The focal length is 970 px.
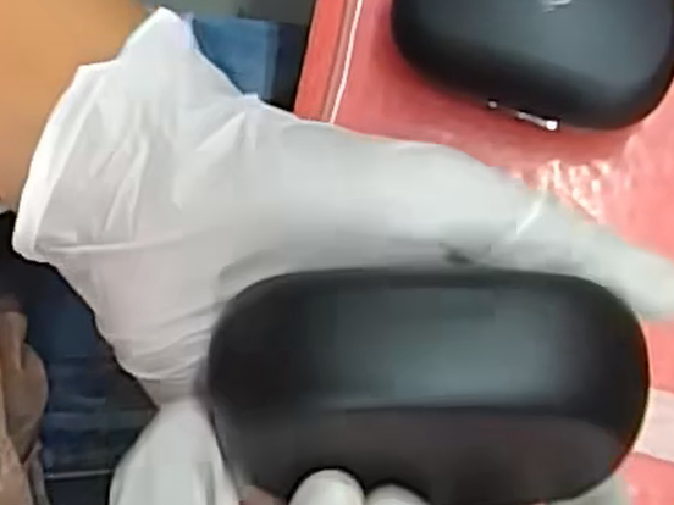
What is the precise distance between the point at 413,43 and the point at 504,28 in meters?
0.028

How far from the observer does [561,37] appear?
0.275 m

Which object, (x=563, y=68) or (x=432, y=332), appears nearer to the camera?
(x=432, y=332)

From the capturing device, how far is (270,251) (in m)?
0.200

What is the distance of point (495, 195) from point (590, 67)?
93 millimetres

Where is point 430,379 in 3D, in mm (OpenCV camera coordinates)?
(17, 23, 176)

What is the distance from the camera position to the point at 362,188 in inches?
7.81

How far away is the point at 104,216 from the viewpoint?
0.212 m

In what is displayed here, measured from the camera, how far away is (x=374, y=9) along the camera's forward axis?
323mm

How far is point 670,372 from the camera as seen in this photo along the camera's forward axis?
0.294 m

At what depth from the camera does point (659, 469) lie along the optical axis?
291 mm

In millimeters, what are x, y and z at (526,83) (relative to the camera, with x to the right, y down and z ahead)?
(56, -50, 282)

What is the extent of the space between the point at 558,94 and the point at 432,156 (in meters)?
0.094

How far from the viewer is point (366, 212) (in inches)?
7.78

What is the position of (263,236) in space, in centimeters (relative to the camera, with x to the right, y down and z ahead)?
(-1.5, -0.4, 20.0)

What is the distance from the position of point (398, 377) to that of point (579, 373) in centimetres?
3.4

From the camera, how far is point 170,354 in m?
0.211

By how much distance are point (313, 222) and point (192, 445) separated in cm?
5.0

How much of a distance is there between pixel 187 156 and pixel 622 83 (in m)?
0.139
